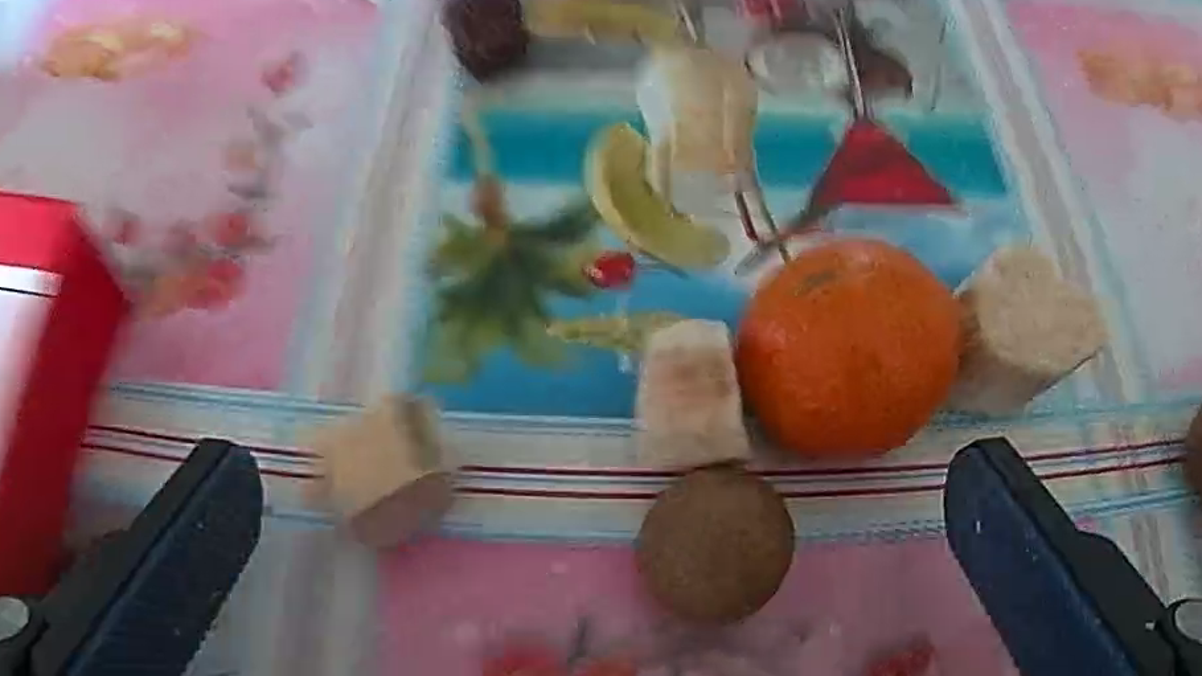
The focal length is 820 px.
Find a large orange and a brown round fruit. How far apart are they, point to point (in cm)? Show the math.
Large orange: at (849, 348), depth ≈ 11.0 cm
Brown round fruit: at (717, 544), depth ≈ 10.3 cm
Offset in the image plane ≈ 3.2 cm
Depth offset = 11.0 - 10.3 = 0.7 cm
Total distance = √(offset in the image plane² + depth offset²) = √(3.2² + 0.7²) = 3.3 cm
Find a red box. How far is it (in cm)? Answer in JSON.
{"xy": [76, 259], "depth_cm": 12.0}
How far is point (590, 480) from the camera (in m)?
0.126
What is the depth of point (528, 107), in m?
0.177
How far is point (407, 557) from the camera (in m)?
0.116
